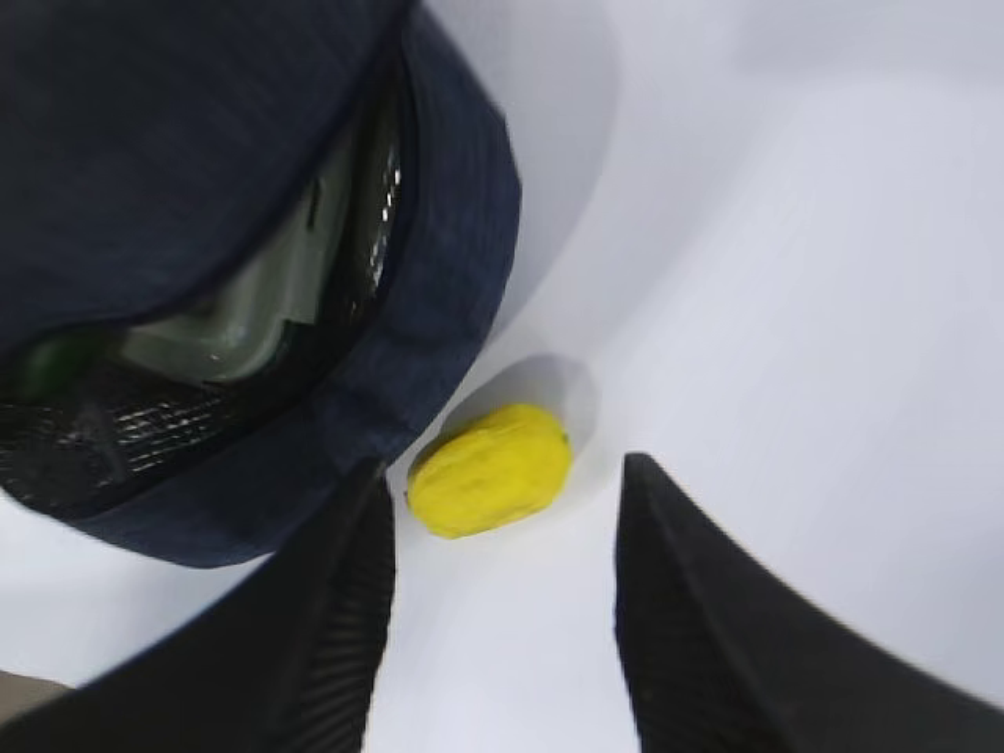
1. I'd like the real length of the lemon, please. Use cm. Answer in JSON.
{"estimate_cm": 7.0}
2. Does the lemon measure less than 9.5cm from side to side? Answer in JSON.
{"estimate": true}
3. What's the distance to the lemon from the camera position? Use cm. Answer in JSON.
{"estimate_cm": 30.5}
